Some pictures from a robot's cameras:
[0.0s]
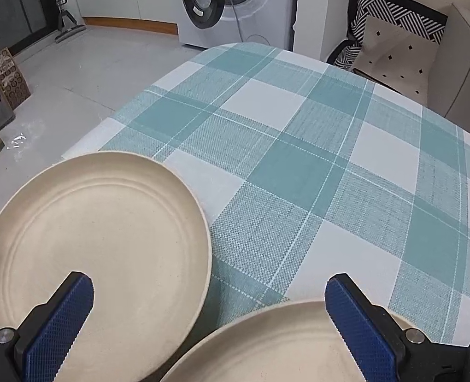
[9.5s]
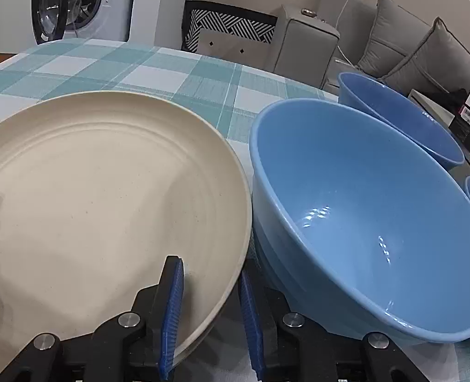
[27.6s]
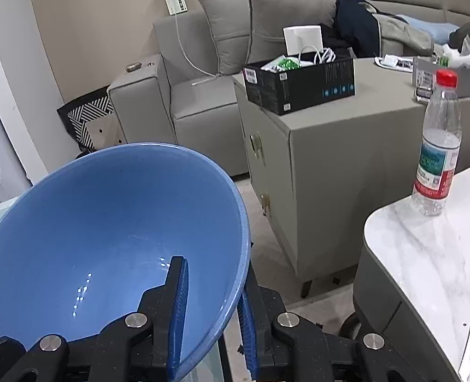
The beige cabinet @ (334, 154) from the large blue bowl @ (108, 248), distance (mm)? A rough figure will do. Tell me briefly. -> It's about 368 millimetres.
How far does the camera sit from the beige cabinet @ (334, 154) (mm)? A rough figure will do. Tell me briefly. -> Approximately 436 millimetres.
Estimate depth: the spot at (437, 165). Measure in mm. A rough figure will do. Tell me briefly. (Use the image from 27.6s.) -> The depth is 338 millimetres.
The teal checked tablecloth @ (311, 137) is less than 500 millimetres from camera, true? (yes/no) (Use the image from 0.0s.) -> yes
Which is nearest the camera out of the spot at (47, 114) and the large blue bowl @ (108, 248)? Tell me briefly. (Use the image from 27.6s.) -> The large blue bowl @ (108, 248), by the look of it.
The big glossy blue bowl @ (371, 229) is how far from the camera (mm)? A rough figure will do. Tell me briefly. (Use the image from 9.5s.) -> 199 millimetres, roughly.
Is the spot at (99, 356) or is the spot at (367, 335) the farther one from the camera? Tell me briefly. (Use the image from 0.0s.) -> The spot at (99, 356) is the farther one.
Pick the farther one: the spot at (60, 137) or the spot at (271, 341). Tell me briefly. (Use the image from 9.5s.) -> The spot at (60, 137), by depth.
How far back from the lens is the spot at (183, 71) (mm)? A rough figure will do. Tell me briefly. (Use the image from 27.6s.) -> Depth: 1445 millimetres.
